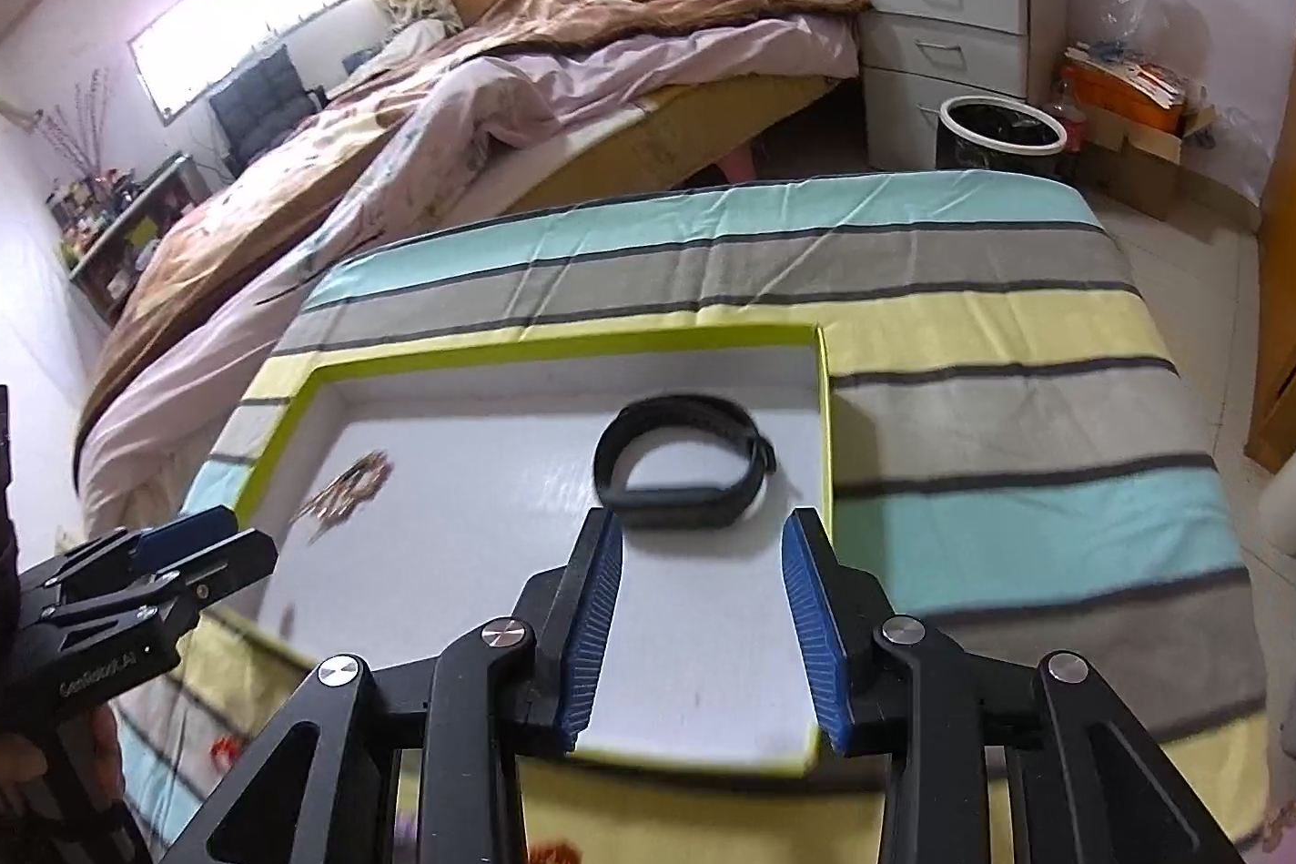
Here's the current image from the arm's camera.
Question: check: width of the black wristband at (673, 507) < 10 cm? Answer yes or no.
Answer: Yes.

